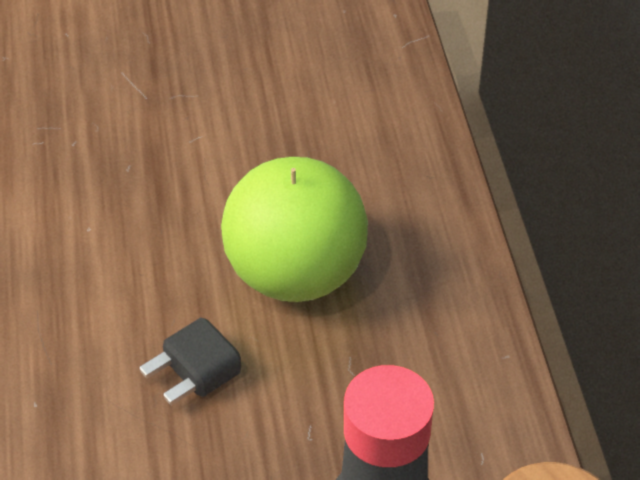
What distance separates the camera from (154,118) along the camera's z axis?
0.904 m

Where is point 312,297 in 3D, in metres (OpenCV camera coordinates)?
(-0.004, 0.031, 0.783)

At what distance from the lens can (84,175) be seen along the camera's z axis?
87.2 centimetres

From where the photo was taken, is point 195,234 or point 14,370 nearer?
point 14,370

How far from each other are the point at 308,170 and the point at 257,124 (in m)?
0.134

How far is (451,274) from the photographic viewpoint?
2.691 feet

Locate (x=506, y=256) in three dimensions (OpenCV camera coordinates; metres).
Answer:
(0.107, 0.009, 0.829)

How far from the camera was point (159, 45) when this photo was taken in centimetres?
94.8

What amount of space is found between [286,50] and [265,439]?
30.0 centimetres

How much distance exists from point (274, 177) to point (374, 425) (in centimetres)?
30.9

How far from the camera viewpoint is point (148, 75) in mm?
930

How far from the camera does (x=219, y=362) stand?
0.757 m

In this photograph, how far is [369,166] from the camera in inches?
34.48

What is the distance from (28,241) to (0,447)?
14.0cm

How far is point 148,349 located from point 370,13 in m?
0.306

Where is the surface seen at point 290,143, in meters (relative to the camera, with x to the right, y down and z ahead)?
(-0.018, -0.059, 0.889)

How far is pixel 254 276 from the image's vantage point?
0.772 meters

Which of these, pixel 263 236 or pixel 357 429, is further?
pixel 263 236

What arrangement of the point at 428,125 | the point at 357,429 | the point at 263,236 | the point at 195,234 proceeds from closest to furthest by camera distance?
the point at 357,429, the point at 263,236, the point at 195,234, the point at 428,125

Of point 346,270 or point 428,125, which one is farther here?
point 428,125

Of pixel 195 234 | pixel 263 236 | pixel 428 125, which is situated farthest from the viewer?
pixel 428 125

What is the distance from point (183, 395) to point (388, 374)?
0.281m

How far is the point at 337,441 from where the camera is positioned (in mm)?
747
